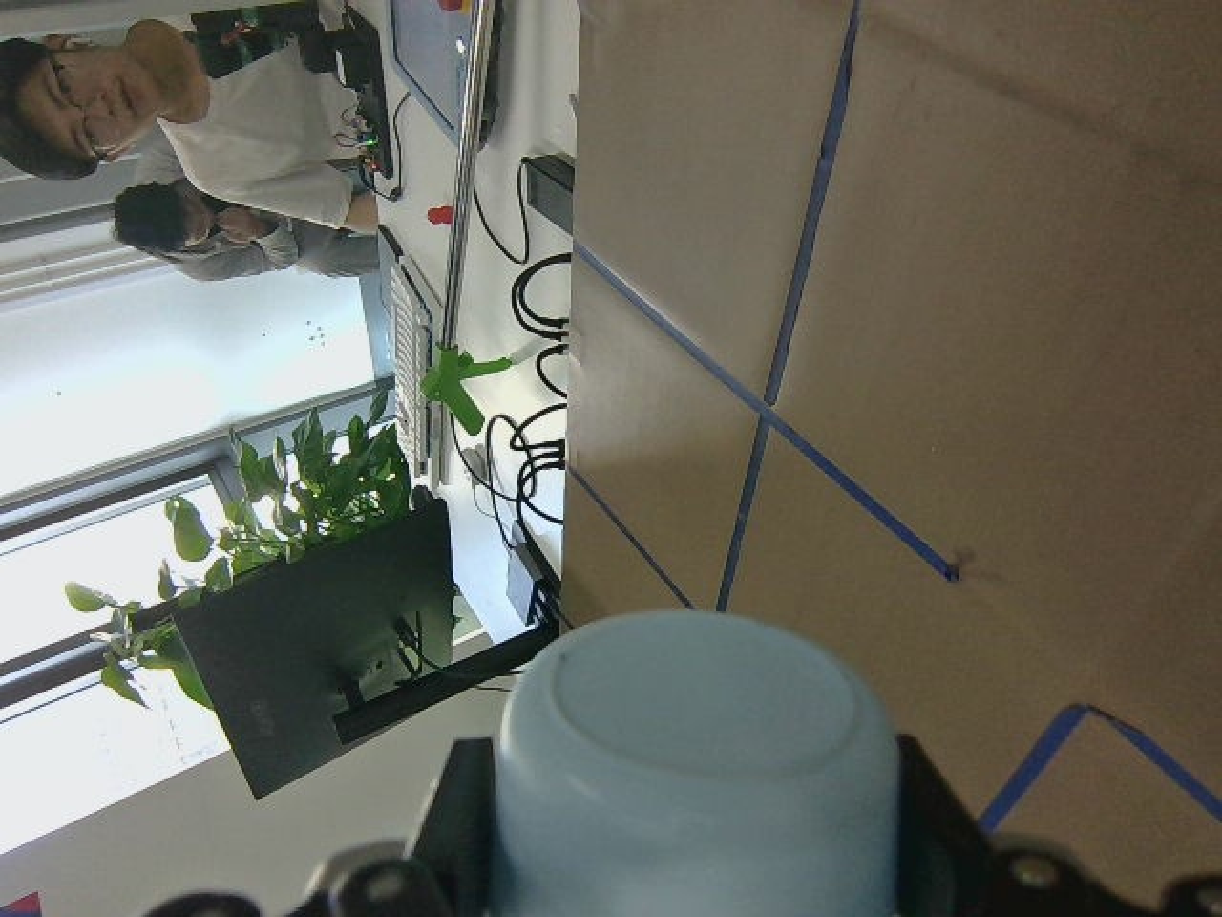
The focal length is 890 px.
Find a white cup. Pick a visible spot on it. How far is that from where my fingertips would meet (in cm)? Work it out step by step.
Where the fingertips would meet: pixel (680, 778), depth ≈ 16.0 cm
White cup: pixel (697, 765), depth ≈ 11.1 cm
Ahead = object depth − fingertip depth = 11.1 − 16.0 = -4.9 cm
Right of the fingertips ≈ -0.1 cm
Down from the fingertips ≈ -1.9 cm
Distance = √(ahead² + right² + down²) = √((-4.9)² + (-0.1)² + (-1.9)²) = 5.3 cm
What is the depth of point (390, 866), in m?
0.111
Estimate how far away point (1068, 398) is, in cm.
38.5
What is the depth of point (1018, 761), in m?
0.485
